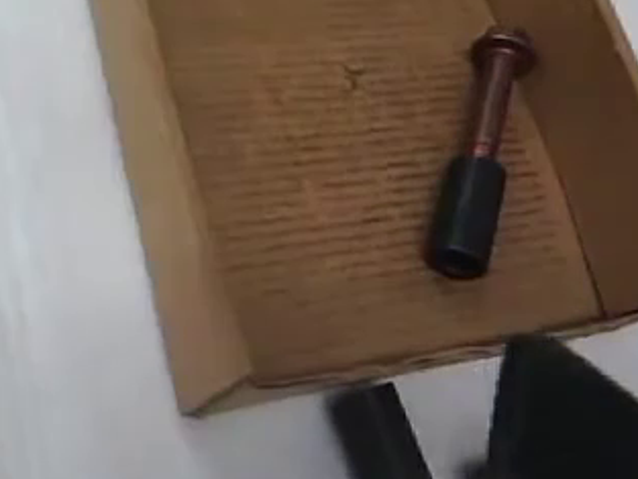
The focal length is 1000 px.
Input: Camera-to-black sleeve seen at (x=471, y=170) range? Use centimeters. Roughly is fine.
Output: About 30 cm from the camera.
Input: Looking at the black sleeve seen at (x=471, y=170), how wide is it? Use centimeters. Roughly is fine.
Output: About 2 cm, judging by the image.
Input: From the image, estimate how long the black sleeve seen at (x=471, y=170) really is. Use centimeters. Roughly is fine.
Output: Around 4 cm, longest side.
